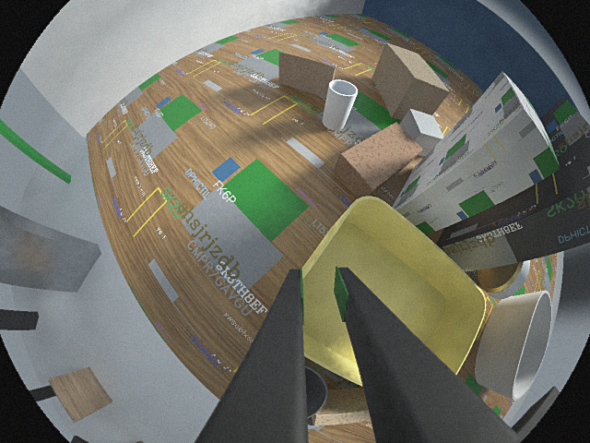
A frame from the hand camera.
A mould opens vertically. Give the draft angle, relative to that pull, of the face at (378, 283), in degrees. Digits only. 90
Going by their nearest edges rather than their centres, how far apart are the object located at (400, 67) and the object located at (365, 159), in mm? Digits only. 50
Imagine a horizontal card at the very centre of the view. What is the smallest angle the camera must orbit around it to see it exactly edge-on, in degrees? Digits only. 73
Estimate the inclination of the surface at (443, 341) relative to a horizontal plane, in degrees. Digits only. 90
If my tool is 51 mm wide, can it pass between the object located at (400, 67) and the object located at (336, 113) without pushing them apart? Yep
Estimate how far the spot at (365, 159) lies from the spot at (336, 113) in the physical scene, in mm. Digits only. 72
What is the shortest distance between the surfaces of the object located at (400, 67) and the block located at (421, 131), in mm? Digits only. 24
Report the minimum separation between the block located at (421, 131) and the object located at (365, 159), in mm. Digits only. 5
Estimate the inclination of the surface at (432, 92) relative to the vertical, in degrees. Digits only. 0
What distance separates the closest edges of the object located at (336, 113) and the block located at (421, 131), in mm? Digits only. 85
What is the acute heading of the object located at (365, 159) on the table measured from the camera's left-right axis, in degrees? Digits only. 37
